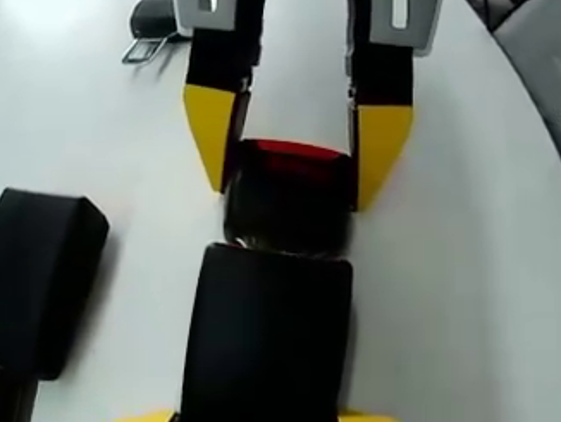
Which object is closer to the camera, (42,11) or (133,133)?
(133,133)

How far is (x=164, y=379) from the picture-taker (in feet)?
0.40

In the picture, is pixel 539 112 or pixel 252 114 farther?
pixel 539 112

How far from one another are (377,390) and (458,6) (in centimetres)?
37.2

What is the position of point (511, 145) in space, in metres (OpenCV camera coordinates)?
(0.152, -0.045, 0.202)

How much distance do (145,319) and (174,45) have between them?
7.34 inches

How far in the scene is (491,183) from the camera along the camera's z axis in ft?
0.60

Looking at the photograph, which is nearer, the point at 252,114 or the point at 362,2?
the point at 362,2

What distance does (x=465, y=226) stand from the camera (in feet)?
0.55

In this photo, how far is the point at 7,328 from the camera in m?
0.10

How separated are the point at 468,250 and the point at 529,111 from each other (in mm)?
154

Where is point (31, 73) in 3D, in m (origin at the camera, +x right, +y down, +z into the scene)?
(-0.185, -0.110, 0.216)

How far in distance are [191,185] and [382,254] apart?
9.3cm

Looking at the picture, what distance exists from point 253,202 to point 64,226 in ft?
0.25

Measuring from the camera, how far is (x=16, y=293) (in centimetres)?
10.8

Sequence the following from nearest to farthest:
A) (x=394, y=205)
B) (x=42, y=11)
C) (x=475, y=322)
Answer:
(x=475, y=322) < (x=394, y=205) < (x=42, y=11)

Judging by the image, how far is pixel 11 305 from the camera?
0.11 meters

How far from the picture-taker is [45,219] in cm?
12.2

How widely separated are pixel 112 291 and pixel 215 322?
2.41 inches

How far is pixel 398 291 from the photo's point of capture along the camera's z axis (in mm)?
148

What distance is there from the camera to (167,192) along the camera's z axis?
0.544 ft

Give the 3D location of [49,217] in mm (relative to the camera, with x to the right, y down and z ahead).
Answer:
(-90, 1, 123)

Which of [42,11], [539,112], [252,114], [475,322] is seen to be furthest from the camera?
[42,11]
